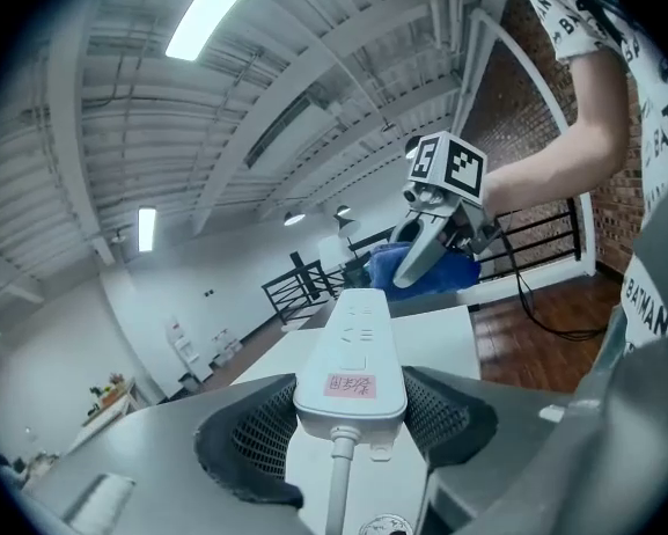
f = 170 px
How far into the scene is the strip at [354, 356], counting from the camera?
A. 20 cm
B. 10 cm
B. 10 cm

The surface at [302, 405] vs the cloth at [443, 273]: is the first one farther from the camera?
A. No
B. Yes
A. No

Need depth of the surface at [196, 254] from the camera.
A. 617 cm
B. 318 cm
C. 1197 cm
B. 318 cm

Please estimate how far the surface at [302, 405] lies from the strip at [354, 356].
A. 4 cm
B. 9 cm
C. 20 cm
A. 4 cm

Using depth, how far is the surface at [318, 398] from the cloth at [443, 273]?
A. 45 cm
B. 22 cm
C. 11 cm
B. 22 cm

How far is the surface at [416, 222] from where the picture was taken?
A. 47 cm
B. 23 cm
B. 23 cm

